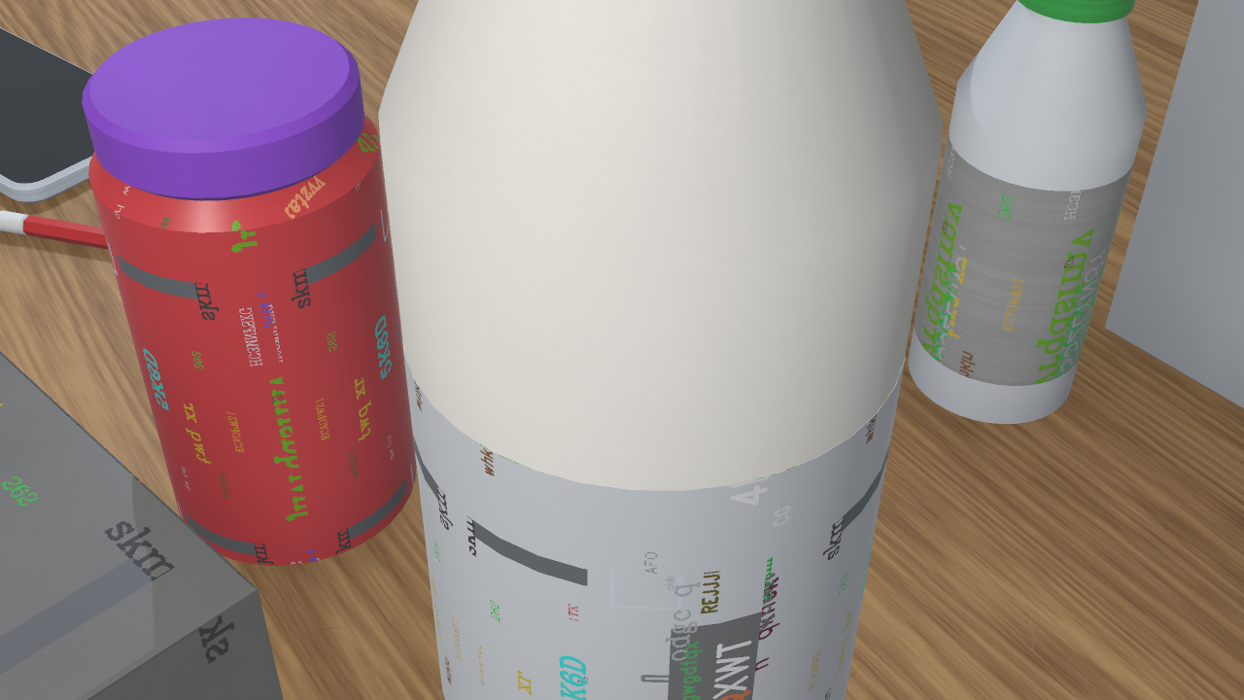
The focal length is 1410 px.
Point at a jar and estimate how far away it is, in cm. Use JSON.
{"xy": [257, 282], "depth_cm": 30.9}
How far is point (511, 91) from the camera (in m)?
0.162
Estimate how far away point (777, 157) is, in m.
0.161
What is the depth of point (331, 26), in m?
0.616
